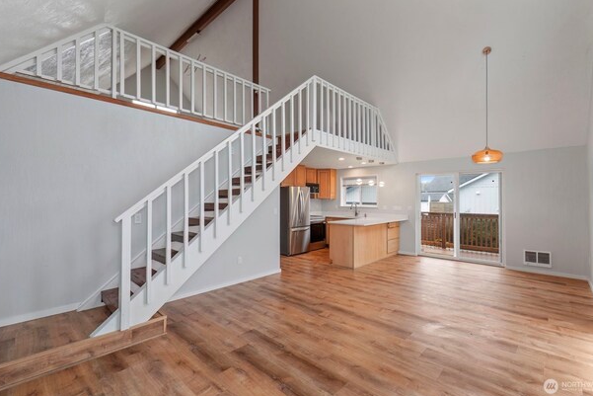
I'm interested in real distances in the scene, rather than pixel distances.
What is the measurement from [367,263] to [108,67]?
19.7 feet

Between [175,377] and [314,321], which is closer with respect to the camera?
[175,377]

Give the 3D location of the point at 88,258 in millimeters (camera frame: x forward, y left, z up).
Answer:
(3109, 2276, -656)

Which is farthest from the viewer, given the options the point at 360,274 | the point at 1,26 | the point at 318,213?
the point at 318,213

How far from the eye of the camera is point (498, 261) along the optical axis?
226 inches

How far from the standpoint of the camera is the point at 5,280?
270 cm

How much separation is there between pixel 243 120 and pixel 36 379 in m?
3.55

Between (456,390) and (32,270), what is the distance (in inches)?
152

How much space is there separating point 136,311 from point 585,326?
453 cm

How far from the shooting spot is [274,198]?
4996 mm

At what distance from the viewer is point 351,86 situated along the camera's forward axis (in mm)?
5474

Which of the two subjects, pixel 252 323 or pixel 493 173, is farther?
pixel 493 173

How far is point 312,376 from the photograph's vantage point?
6.95ft

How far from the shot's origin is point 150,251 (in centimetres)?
263

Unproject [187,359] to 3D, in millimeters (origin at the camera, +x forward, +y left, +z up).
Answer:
(2349, 895, -1335)

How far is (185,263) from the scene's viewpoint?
2.88m

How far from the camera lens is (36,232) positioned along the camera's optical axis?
2813 millimetres

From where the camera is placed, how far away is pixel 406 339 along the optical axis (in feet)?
8.69

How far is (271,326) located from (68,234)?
2.34 m

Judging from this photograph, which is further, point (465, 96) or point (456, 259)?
point (456, 259)

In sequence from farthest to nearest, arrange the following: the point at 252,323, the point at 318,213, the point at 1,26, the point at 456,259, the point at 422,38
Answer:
1. the point at 318,213
2. the point at 456,259
3. the point at 422,38
4. the point at 252,323
5. the point at 1,26

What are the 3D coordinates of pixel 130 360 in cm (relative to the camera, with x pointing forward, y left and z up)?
(234, 136, -133)

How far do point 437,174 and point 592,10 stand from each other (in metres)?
3.55
